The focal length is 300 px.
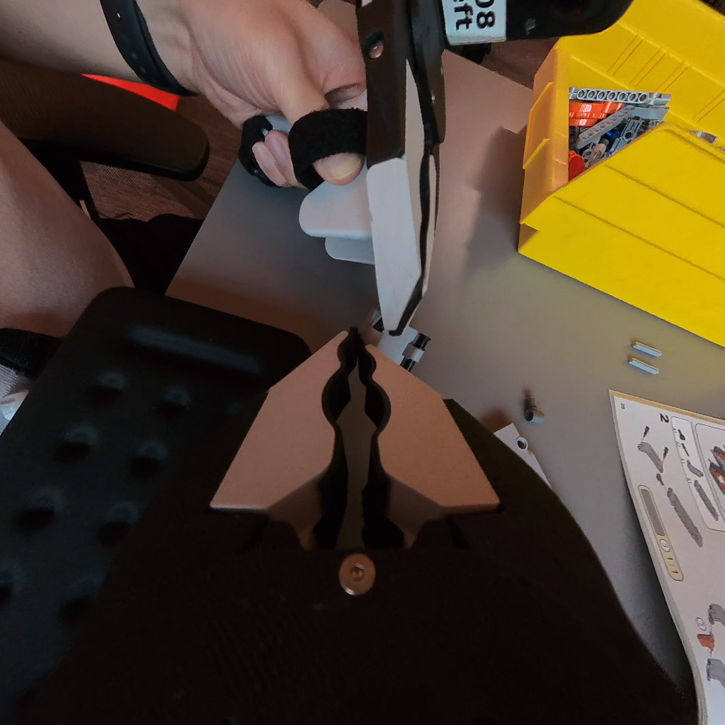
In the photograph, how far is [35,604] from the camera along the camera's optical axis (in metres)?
0.093

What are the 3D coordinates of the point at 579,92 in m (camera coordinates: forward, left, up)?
(0.269, -0.192, 0.239)

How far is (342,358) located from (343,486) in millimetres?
67

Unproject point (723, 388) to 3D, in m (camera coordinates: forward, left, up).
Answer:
(0.244, -0.289, -0.021)

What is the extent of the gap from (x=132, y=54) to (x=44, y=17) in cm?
4.0

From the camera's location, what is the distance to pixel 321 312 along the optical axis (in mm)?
176

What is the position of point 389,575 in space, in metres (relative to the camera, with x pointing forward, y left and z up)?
(0.050, -0.005, -0.035)

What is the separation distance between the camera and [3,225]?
0.467ft

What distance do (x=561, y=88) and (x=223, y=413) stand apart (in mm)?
339

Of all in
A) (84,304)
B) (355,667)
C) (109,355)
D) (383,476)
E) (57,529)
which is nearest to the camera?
(355,667)

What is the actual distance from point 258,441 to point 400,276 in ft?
0.279

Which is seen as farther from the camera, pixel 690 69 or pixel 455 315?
pixel 690 69

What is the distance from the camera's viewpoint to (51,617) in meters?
0.093

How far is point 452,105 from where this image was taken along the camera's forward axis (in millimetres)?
285

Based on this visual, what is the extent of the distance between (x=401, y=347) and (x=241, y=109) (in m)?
0.159

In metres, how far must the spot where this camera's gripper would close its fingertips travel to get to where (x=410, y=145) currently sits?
0.082

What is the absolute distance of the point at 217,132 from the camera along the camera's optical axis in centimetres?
111.0

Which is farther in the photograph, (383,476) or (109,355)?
(109,355)

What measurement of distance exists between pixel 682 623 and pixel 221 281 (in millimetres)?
293

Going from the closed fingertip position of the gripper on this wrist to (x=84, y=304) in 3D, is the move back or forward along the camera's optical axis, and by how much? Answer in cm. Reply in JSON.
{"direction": "forward", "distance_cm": 2.3}

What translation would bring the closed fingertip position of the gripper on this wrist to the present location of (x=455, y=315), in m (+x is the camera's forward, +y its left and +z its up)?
(0.048, -0.063, 0.018)

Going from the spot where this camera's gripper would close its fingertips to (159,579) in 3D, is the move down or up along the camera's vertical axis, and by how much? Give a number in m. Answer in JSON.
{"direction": "down", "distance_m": 0.051}

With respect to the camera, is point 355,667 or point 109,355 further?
point 109,355

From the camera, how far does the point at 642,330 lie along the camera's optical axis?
0.243m

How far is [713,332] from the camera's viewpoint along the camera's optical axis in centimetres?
24.9

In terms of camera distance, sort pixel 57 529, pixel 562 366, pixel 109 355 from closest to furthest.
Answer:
1. pixel 57 529
2. pixel 109 355
3. pixel 562 366

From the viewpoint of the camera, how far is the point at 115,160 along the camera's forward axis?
0.933 ft
